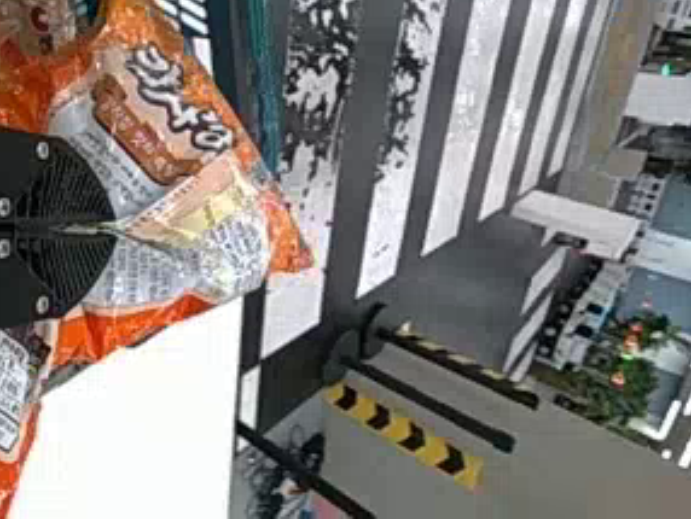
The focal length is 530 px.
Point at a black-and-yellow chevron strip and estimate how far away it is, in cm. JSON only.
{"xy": [382, 418], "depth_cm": 254.2}
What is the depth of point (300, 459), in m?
2.834
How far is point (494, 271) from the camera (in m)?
5.438
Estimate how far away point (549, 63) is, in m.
4.490
